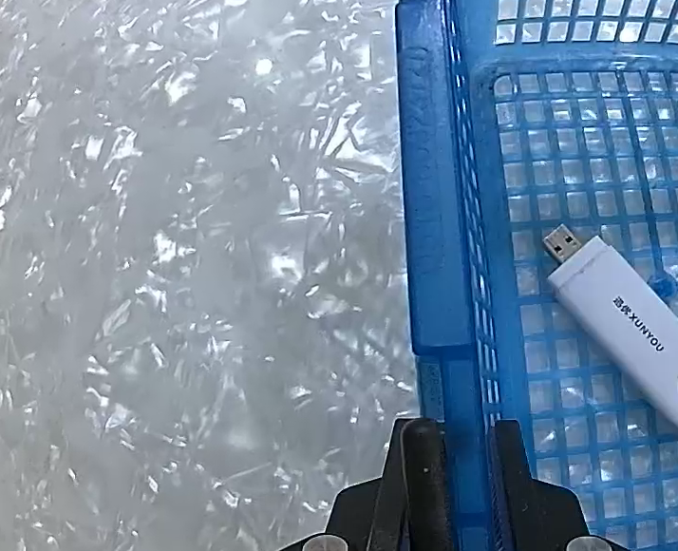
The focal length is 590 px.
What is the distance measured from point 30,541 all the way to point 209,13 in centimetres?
26.9

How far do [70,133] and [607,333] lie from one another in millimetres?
266

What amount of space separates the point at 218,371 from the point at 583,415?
0.459 ft

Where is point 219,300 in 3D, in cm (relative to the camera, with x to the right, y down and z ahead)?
(-4.9, 1.0, 23.4)

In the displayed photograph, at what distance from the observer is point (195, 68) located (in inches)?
10.47

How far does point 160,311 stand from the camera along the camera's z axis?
23.8 centimetres

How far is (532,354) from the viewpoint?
0.200m

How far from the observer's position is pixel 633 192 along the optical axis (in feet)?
0.680

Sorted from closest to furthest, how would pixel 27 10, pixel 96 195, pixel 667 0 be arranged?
pixel 667 0
pixel 96 195
pixel 27 10

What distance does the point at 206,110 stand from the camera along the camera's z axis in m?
0.258

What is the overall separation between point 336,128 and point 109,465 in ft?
0.566

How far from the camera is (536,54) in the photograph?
0.223m

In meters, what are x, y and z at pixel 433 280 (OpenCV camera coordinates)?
(0.014, 0.001, 0.088)

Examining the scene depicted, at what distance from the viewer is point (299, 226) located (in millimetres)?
234

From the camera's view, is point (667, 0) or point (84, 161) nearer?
point (667, 0)

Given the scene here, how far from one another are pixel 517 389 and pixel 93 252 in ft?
0.630

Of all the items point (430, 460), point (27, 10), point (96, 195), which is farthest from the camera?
point (27, 10)

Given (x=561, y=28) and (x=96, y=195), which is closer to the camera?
(x=561, y=28)

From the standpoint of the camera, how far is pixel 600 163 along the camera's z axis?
212 mm

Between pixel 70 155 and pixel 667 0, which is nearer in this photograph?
pixel 667 0

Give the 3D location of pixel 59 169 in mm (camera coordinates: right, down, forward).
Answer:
(-144, -53, 269)

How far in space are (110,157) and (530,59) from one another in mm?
197

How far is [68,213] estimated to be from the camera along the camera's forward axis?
261mm
